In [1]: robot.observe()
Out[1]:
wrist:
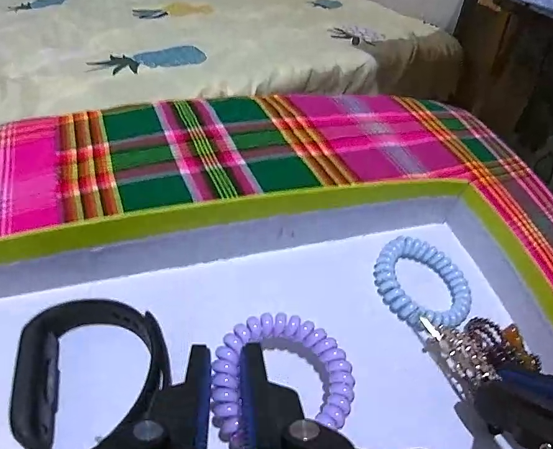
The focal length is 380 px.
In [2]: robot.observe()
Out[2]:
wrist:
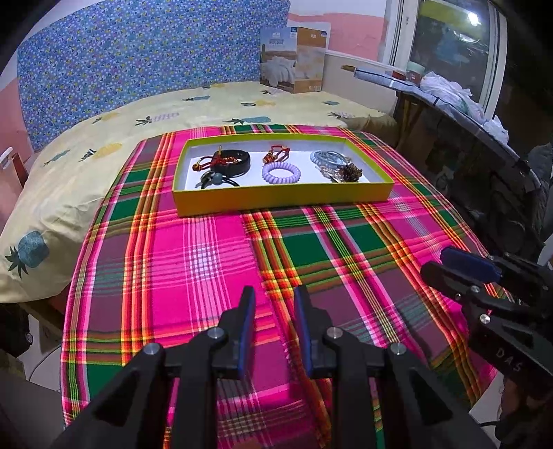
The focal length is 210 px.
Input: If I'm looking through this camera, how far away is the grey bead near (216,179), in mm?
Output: 253
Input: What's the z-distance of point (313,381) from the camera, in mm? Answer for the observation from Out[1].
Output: 136
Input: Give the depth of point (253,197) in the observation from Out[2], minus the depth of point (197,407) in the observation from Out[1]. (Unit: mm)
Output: 134
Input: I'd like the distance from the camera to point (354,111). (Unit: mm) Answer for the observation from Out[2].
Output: 982
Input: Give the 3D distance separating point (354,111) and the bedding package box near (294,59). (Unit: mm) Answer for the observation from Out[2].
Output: 548
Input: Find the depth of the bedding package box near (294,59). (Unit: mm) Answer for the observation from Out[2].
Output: 1012
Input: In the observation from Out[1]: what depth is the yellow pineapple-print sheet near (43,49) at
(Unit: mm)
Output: 499
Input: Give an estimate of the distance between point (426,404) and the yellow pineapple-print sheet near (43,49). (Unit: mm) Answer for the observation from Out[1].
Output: 681
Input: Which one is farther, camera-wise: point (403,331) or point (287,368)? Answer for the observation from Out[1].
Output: point (403,331)
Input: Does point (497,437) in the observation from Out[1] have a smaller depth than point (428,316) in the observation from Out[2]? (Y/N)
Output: Y
